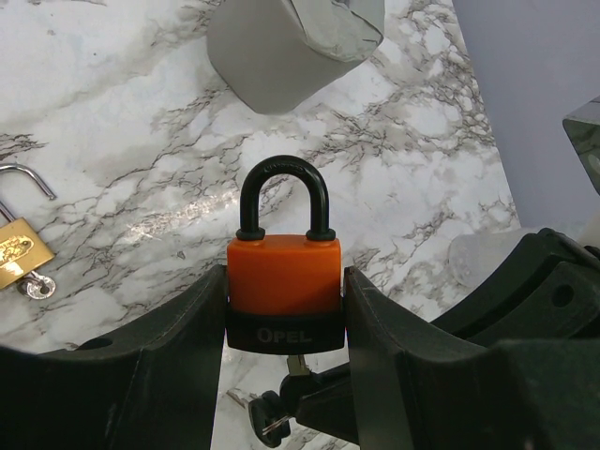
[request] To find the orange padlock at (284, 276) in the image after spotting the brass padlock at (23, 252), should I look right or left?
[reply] right
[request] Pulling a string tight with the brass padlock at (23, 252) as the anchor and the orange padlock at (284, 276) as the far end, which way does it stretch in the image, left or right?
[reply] right
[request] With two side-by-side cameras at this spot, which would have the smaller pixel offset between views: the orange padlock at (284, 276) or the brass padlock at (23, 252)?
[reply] the brass padlock
